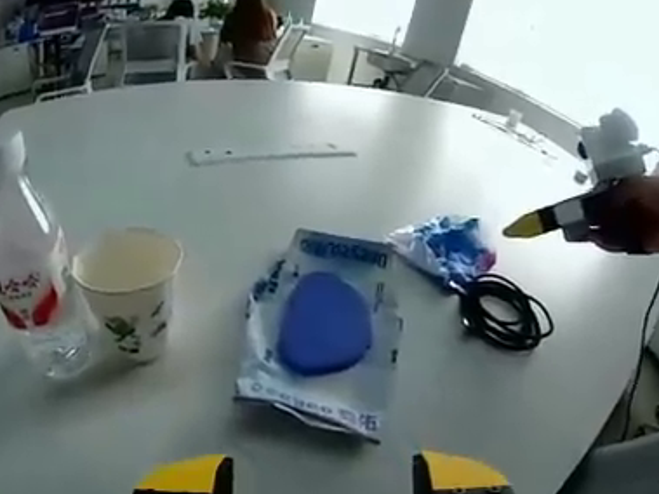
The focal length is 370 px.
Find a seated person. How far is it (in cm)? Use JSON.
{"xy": [251, 20], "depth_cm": 191.1}
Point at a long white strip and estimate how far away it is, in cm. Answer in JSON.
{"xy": [273, 153], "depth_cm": 54.7}
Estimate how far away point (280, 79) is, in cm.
232.8
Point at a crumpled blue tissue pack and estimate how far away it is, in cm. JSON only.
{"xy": [444, 246], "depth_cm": 40.8}
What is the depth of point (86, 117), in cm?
58.6
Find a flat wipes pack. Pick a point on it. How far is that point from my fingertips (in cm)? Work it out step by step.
Where the fingertips would meet: at (316, 439), depth ≈ 12.4 cm
Flat wipes pack: at (355, 395), depth ≈ 25.7 cm
Ahead = object depth - fingertip depth = 25.7 - 12.4 = 13.3 cm
Right of the fingertips ≈ 2.6 cm
Down from the fingertips ≈ 2.0 cm
Distance = √(ahead² + right² + down²) = √(13.3² + 2.6² + 2.0²) = 13.7 cm
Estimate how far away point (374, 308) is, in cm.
32.3
